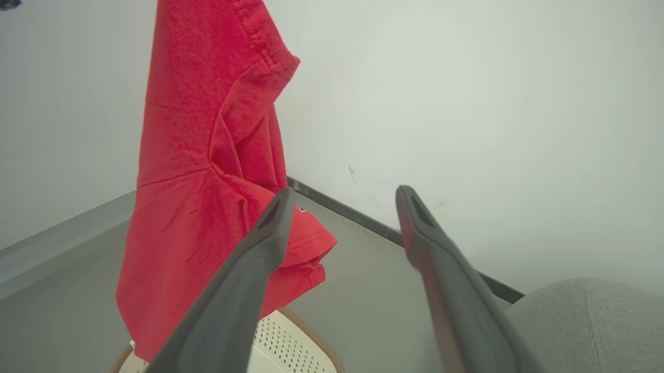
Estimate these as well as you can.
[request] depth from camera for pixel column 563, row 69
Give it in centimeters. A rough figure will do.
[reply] 44
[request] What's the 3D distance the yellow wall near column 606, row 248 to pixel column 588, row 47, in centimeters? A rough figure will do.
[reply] no yellow wall in view
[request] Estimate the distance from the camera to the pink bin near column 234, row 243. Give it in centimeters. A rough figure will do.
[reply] not in the image
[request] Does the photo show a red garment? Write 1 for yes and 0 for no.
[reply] 1
